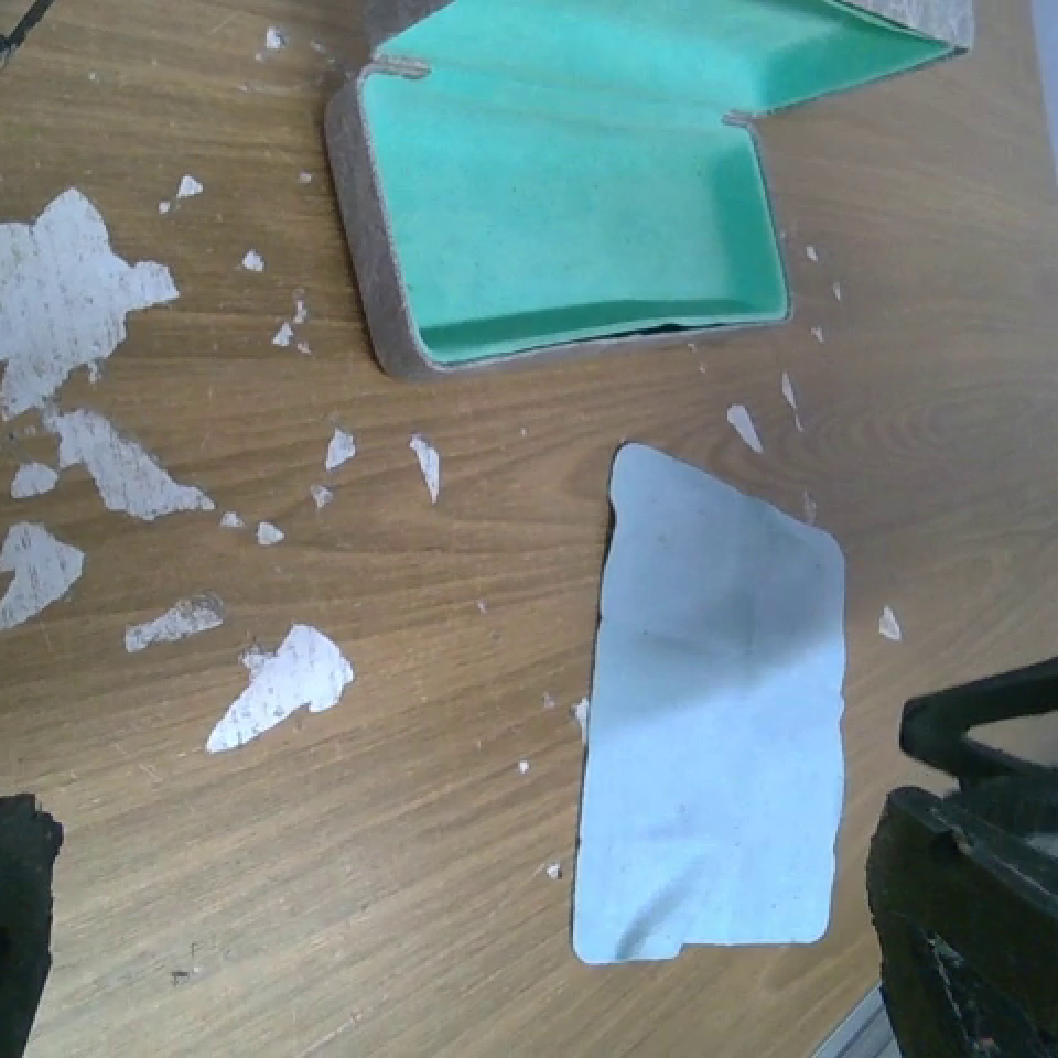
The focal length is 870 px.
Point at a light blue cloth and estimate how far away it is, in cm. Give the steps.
Pixel: (715, 761)
Endpoints: (700, 942), (738, 492)
Size in pixels = √((738 - 700)² + (942 - 492)²) = 452 px
Real size ≈ 13.8 cm
Distance = focal length · real size / size in pixels = 870 · 13.8 / 452 = 26.6 cm
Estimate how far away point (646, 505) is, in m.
0.25
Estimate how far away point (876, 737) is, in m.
0.33
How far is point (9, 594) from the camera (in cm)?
14.2
